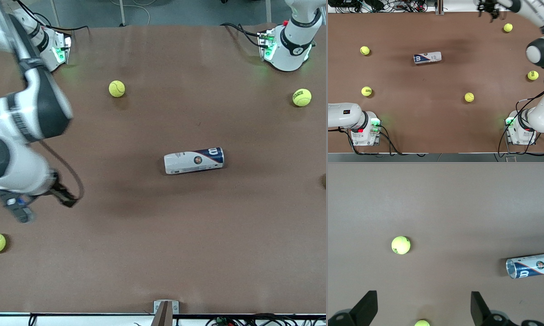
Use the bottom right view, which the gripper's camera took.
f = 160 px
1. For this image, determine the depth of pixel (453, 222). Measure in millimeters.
About 615 millimeters from the camera.
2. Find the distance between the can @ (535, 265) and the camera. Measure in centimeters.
Its depth is about 57.5 centimeters.
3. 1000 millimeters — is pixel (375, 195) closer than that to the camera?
Yes.
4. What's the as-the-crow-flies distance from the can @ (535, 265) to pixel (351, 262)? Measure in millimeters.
Best guess: 705 millimeters.
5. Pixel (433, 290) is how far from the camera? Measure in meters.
That's 0.662 meters.
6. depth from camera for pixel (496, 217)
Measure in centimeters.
I'd estimate 61.3 centimeters.
